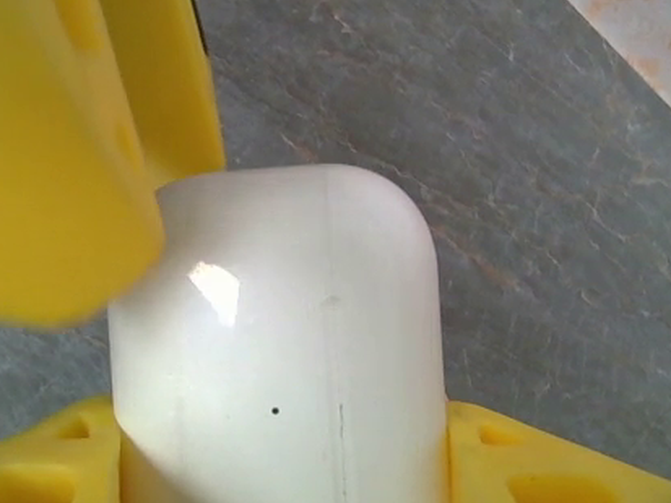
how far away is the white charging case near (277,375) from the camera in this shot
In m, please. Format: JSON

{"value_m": 0.077}

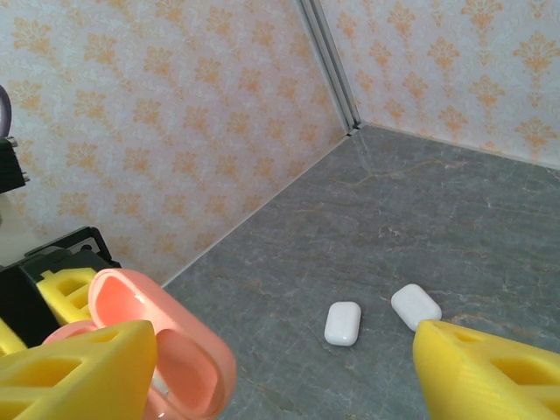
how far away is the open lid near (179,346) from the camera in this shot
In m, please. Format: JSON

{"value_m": 0.098}

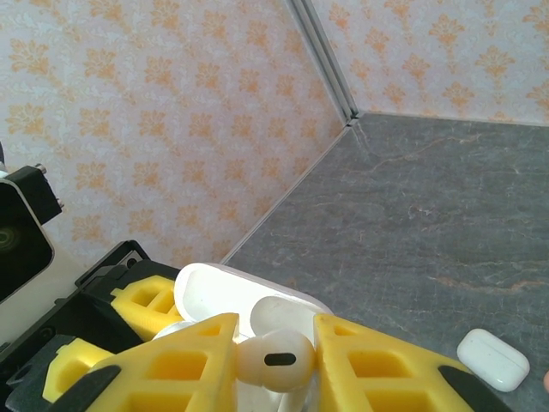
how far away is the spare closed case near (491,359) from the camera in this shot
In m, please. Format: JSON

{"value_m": 0.338}

